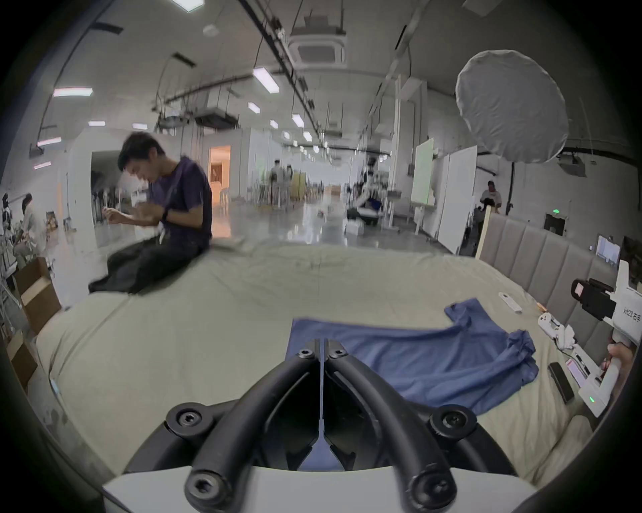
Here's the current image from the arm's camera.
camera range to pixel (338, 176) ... 262 inches
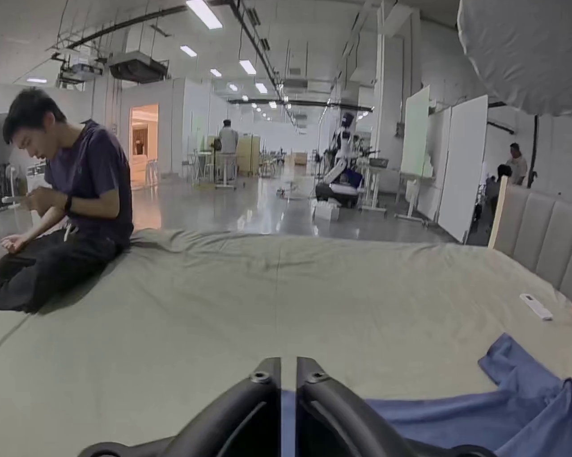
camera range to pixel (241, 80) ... 260 inches
